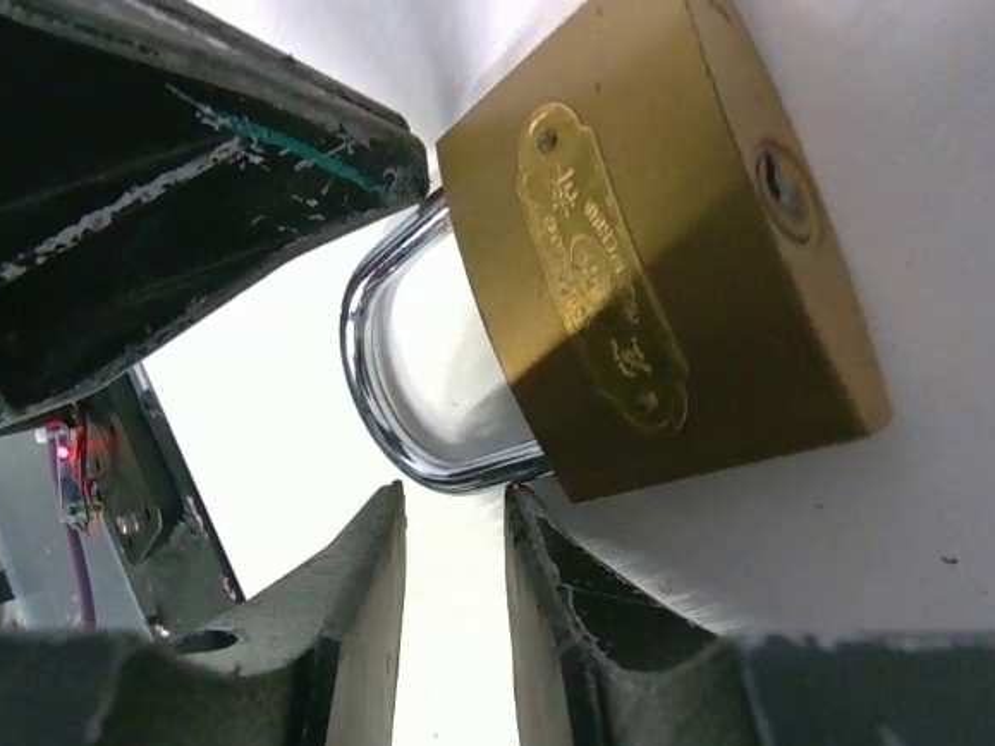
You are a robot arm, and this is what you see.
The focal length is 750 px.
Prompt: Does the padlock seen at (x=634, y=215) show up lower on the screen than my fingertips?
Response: No.

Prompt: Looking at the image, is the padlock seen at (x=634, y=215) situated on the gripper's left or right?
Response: Right.

